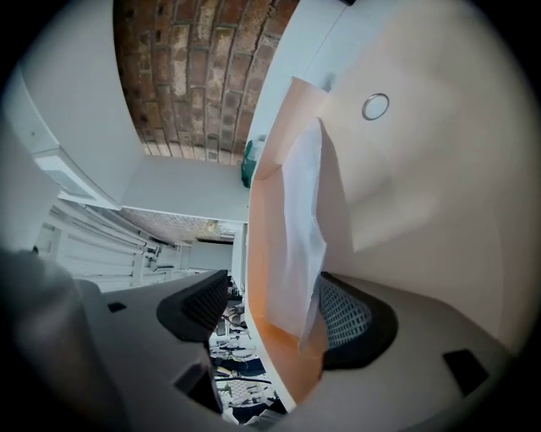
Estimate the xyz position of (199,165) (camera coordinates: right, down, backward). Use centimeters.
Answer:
(-28.2, -18.5, -44.9)

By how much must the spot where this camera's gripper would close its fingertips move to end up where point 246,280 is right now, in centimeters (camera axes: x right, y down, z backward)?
(-3.2, 5.5, -8.1)

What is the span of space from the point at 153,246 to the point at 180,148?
2996 millimetres

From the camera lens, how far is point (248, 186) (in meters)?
0.47

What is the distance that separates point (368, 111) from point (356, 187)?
0.07 meters

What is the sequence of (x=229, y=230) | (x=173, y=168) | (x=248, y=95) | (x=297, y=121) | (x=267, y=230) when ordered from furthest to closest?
(x=229, y=230) → (x=173, y=168) → (x=248, y=95) → (x=267, y=230) → (x=297, y=121)

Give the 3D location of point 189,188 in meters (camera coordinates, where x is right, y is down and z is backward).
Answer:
(-0.285, -0.085, -0.403)

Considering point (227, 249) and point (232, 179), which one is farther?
point (227, 249)

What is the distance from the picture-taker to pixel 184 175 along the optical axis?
1.353 feet

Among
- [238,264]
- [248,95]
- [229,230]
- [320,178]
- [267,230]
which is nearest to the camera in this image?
[320,178]

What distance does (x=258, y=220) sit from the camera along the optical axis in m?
0.23

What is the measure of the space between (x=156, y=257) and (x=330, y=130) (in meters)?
3.77

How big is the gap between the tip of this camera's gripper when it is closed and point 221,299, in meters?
0.04

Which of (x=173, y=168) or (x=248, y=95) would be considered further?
(x=173, y=168)

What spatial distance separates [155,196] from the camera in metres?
0.35

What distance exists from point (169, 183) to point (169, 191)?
0.119ft

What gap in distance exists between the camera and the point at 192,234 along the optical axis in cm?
198.1

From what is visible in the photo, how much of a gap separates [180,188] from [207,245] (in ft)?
7.07

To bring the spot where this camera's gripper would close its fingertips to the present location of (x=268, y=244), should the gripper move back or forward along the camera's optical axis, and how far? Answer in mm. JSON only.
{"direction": "forward", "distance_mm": 101}

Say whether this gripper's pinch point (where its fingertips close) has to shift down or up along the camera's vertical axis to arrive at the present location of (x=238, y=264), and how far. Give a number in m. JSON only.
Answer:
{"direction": "down", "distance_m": 0.379}

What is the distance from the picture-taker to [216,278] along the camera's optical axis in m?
0.07

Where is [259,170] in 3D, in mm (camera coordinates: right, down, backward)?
(-21, -81, -235)

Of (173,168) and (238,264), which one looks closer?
(173,168)

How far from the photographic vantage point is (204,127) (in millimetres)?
398

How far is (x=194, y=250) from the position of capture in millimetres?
2124

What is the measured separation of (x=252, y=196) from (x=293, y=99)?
6.72 inches

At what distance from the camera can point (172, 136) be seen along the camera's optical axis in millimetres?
403
